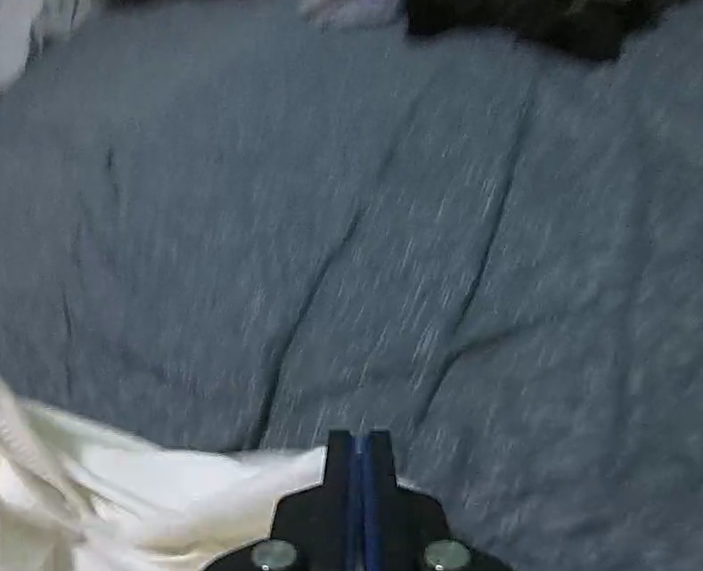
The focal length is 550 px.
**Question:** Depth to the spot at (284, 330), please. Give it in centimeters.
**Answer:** 38.2 centimeters, roughly.

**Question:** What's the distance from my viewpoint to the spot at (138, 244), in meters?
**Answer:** The camera is 0.489 meters from the spot at (138, 244).

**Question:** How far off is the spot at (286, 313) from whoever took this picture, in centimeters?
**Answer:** That's 39.0 centimeters.

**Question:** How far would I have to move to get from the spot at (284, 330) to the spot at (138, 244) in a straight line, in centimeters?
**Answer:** approx 19.9 centimeters

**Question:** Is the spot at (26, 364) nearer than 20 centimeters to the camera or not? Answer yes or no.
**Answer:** no

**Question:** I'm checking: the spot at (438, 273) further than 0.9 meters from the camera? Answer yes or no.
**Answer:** no

